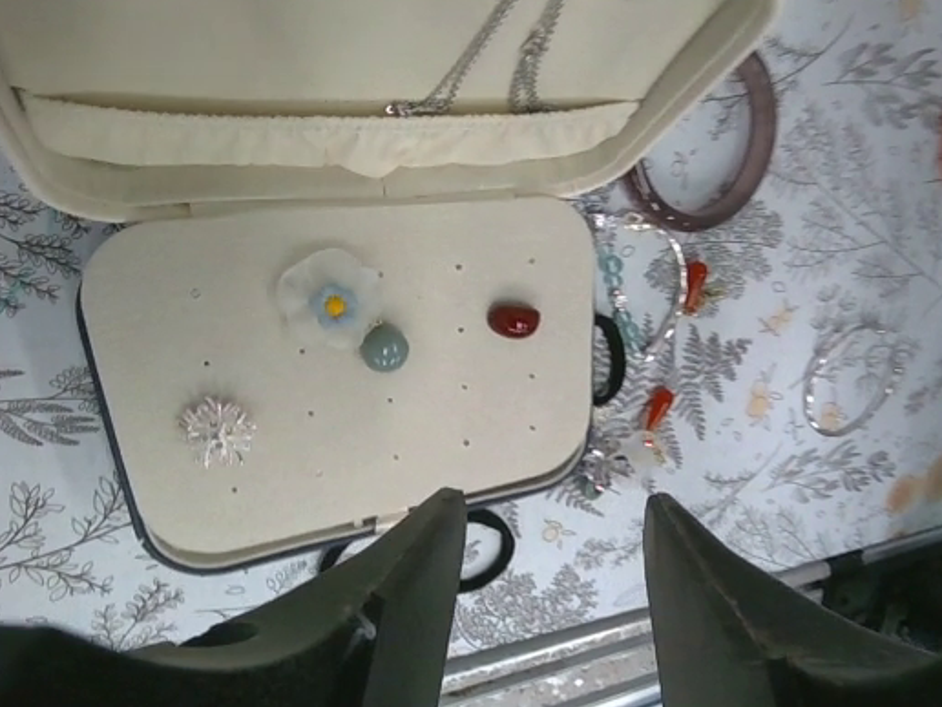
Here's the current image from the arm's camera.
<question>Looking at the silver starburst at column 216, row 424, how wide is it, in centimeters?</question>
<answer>1.8 cm</answer>
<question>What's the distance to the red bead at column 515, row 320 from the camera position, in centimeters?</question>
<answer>23.6 cm</answer>
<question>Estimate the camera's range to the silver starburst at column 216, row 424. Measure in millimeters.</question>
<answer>207 mm</answer>
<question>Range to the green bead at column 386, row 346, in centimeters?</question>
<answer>21.9 cm</answer>
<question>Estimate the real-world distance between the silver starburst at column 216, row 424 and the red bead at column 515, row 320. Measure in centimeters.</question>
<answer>9.7 cm</answer>
